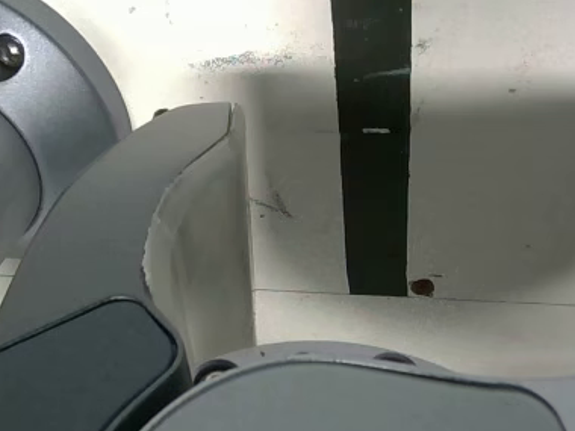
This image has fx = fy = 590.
Question: depth from camera for the thin black strip at pixel (x=372, y=41)
Round it.
Answer: Around 15 cm.

Question: Okay, the spot at pixel (x=304, y=327) versus the spot at pixel (x=418, y=105): which one's closer to the camera?
Answer: The spot at pixel (x=418, y=105).

Question: Which is farther away in this picture, the spot at pixel (x=14, y=363) or the spot at pixel (x=274, y=41)?
Answer: The spot at pixel (x=274, y=41).

Question: The spot at pixel (x=404, y=333) and the spot at pixel (x=29, y=38): which of them is farther from the lens?
Answer: The spot at pixel (x=404, y=333).

Question: Checking: how far is the spot at pixel (x=480, y=49) from my camera right now? Round it.
Answer: Around 15 cm.

Question: From the thin black strip at pixel (x=372, y=41), how far is the spot at pixel (x=480, y=49)? Round it.
Answer: Around 3 cm.

